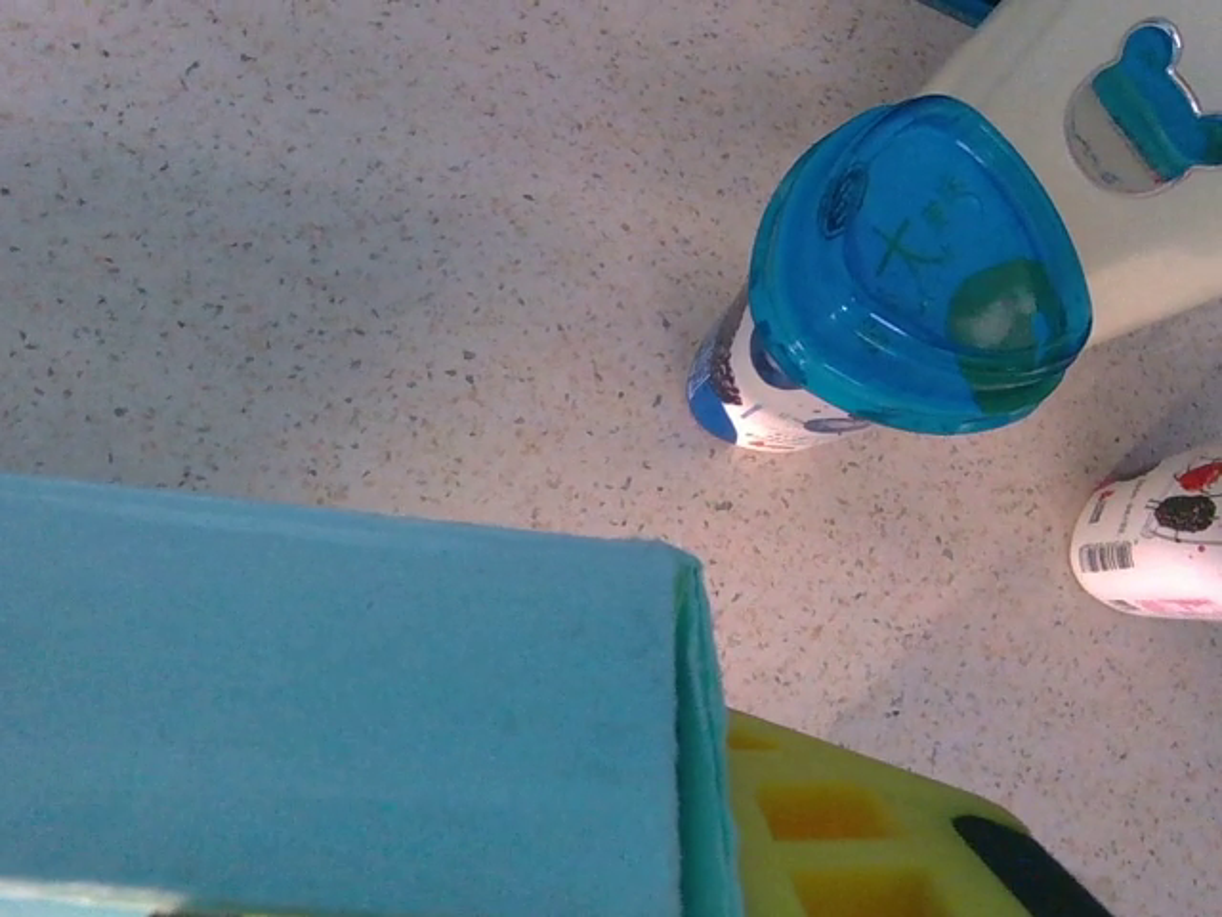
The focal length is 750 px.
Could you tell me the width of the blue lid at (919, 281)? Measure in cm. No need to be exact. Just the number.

9

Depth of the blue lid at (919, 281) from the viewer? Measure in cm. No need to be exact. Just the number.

20

